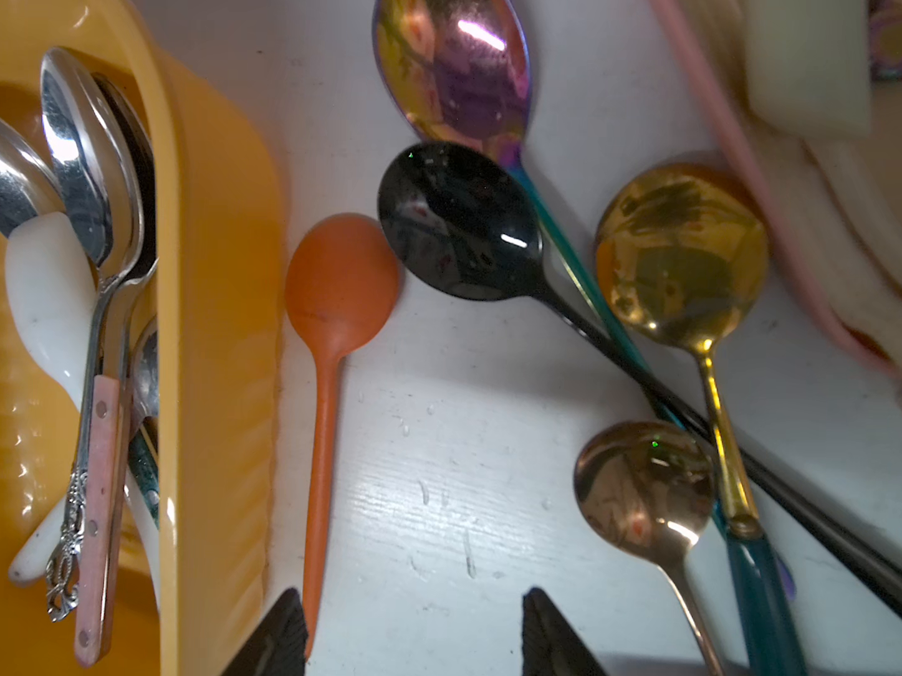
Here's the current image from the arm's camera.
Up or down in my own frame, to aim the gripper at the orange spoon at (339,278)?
up
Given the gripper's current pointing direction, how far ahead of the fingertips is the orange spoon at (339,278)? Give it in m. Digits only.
0.074
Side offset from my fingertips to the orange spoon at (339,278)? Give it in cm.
left 2.3
